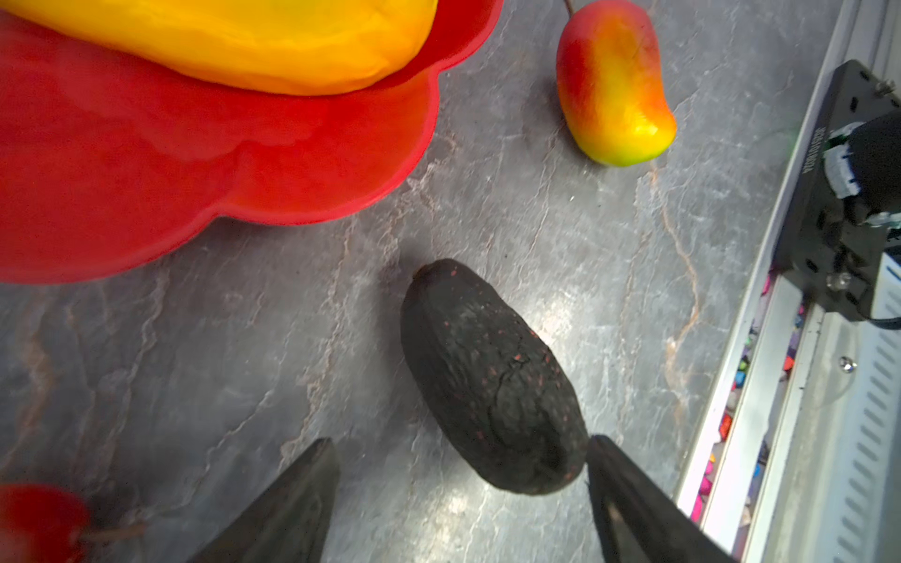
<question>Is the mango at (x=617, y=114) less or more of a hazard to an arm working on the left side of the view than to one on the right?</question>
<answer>less</answer>
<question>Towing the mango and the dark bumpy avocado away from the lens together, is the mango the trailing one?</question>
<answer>no</answer>
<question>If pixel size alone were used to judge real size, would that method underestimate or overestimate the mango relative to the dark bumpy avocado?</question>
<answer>underestimate</answer>
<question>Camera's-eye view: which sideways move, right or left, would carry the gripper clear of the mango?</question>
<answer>left</answer>
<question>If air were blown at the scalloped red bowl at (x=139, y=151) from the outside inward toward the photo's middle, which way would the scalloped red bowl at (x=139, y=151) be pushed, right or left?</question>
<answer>right</answer>
